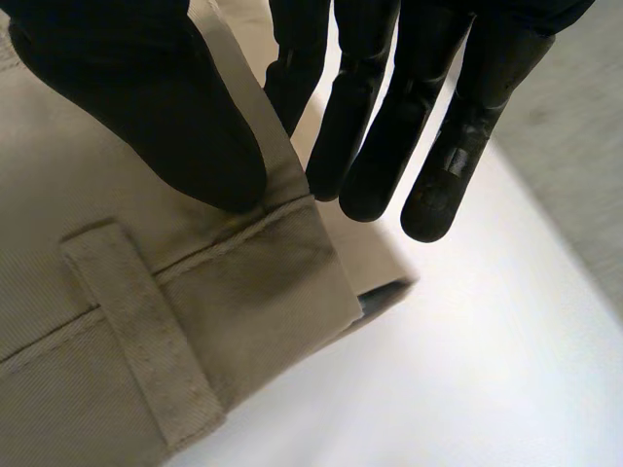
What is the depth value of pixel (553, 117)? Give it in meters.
I'd say 0.54 meters.
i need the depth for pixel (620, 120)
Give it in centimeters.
It's roughly 49 centimeters from the lens.
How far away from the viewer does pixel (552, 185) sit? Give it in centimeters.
Depth: 56 centimeters.
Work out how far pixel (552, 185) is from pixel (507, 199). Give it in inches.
approx 4 inches
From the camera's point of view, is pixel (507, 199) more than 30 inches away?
no
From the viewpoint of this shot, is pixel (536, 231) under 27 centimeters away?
no
